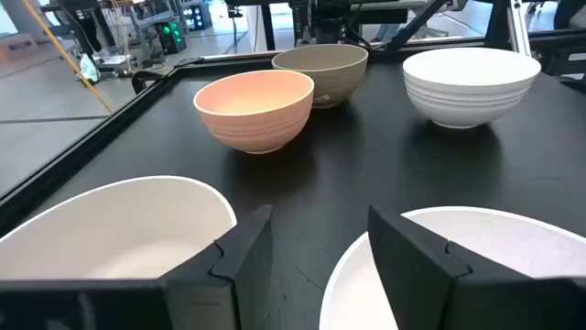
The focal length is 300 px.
- need width of the salmon-orange bowl at pixel column 241, row 122
In cm, please.
- 12.6 cm.
- Which of the beige-grey bowl at pixel column 318, row 60 or the salmon-orange bowl at pixel column 241, row 122 is the shorter distance from the camera?
- The salmon-orange bowl.
- What distance separates the salmon-orange bowl at pixel column 241, row 122 from the beige-grey bowl at pixel column 318, row 60, in cm?
- 29.0 cm.
